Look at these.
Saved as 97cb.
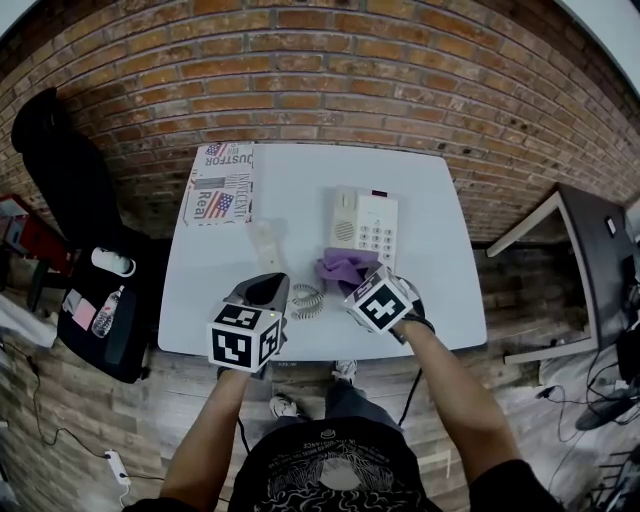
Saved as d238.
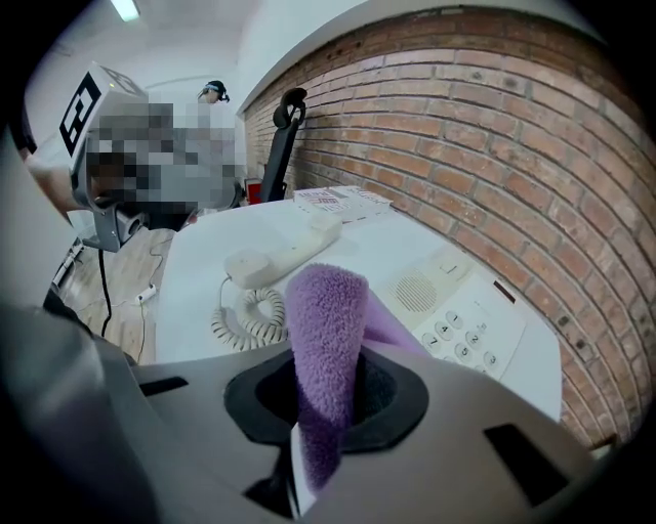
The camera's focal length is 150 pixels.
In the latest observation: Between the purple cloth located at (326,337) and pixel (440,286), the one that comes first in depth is the purple cloth located at (326,337).
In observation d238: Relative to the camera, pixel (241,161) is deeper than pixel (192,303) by 200.8 cm.
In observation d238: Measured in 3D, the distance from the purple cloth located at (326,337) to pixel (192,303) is 20.3 cm.
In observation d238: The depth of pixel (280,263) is 19.9 cm.
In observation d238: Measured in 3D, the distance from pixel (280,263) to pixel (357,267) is 11.8 cm.
